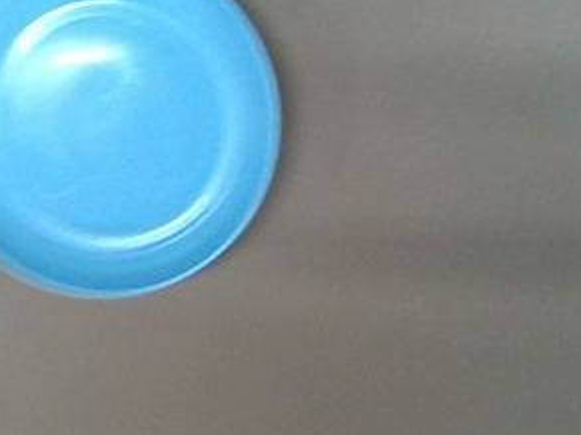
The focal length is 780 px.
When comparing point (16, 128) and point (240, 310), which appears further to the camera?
point (240, 310)

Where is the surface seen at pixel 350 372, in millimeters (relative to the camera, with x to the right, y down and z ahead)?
(36, 96, 490)

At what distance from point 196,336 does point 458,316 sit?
16.1 centimetres

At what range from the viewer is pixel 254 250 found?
1.535 ft

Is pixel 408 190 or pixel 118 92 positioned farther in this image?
pixel 408 190

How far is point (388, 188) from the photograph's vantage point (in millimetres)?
465

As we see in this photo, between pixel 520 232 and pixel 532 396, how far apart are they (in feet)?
0.351

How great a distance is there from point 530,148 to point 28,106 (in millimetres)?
293

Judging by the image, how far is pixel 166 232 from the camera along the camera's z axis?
45.1cm

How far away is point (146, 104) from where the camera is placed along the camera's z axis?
0.439m

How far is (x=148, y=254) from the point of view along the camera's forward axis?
17.73 inches

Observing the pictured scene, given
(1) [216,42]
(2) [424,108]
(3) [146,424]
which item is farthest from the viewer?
(3) [146,424]

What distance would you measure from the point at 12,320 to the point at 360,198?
0.226 metres

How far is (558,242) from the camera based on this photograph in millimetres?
481

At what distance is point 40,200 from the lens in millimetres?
448

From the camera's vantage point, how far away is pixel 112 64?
1.420ft

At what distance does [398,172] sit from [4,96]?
23.4 centimetres

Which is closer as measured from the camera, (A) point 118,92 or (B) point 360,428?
(A) point 118,92

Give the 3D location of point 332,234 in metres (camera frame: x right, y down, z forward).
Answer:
(0.024, 0.010, 0.469)

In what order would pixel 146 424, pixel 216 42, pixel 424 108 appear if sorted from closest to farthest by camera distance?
1. pixel 216 42
2. pixel 424 108
3. pixel 146 424

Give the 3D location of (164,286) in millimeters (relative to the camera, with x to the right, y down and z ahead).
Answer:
(-73, 40, 445)

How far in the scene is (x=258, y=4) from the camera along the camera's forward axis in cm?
43.6

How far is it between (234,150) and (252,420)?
0.175 metres
